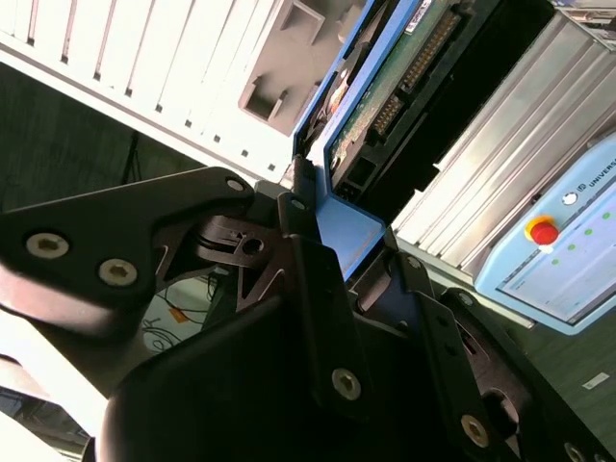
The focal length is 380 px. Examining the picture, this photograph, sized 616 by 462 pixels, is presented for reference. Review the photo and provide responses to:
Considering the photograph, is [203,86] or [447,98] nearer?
[447,98]

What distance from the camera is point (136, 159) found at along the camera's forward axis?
1.36 metres

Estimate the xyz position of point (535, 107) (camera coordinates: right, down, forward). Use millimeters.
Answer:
(271, -143, 447)

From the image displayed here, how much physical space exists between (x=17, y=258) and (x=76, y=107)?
1.49m

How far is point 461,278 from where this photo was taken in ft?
1.91

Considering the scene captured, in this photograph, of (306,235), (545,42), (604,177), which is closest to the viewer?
(306,235)

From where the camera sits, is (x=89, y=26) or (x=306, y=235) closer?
(x=306, y=235)

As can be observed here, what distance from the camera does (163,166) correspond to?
4.535 ft

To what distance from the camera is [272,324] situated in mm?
80

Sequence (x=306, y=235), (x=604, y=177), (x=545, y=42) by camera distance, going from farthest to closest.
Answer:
(x=604, y=177) > (x=545, y=42) > (x=306, y=235)

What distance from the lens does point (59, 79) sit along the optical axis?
46.3 cm

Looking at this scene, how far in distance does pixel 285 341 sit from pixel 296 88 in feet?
1.35

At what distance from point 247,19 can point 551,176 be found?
0.42 metres

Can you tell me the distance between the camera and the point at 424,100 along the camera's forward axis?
0.397 feet

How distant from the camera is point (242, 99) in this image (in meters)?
0.44

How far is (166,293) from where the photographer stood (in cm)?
152.1

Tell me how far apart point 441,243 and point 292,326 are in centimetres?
51.3

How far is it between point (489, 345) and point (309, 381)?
0.229 ft

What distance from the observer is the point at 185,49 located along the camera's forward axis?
17.34 inches

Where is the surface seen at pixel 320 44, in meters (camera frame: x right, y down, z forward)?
(0.016, -0.202, 0.419)

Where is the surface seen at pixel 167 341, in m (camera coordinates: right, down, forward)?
(-0.608, 0.497, 1.665)

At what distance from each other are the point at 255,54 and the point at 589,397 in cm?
238.9

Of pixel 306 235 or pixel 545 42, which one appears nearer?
pixel 306 235
